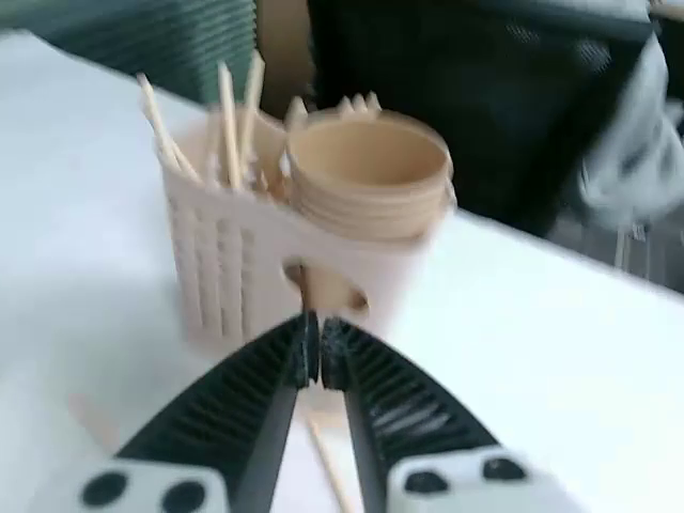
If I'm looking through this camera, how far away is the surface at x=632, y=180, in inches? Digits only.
26.0

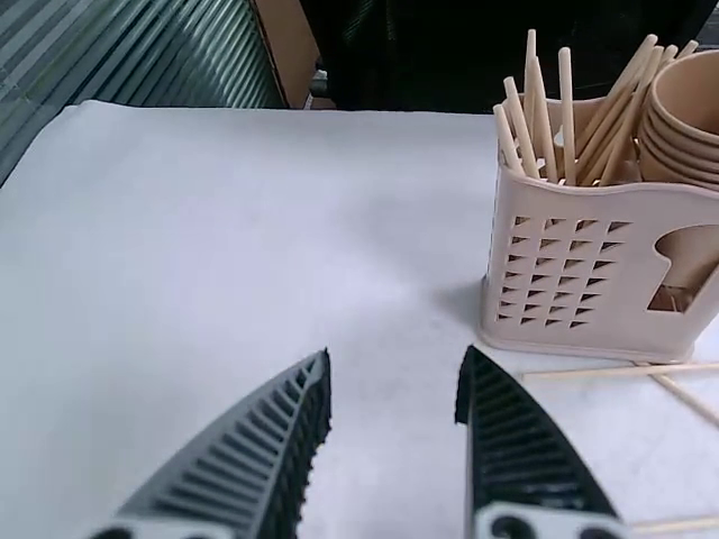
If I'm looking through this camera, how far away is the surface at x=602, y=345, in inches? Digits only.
13.3

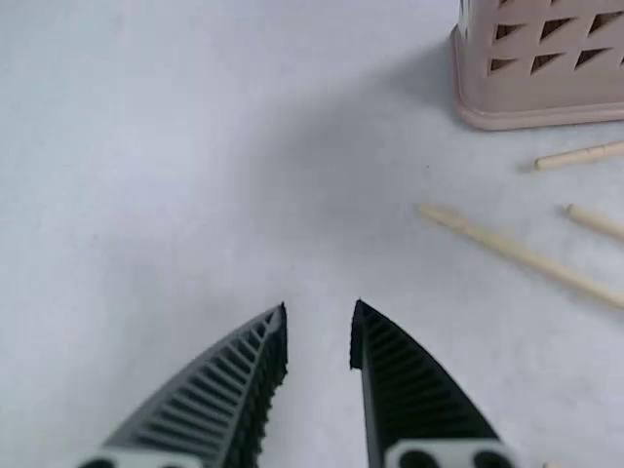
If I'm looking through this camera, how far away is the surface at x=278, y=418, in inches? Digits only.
6.9

